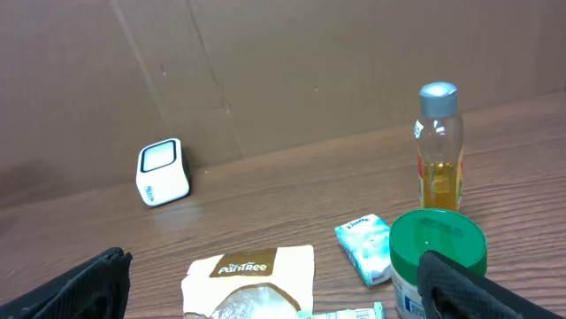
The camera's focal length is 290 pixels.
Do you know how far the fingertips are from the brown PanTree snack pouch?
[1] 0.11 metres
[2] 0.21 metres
[2]
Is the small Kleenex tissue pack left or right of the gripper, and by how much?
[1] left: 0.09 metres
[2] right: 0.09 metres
[2]
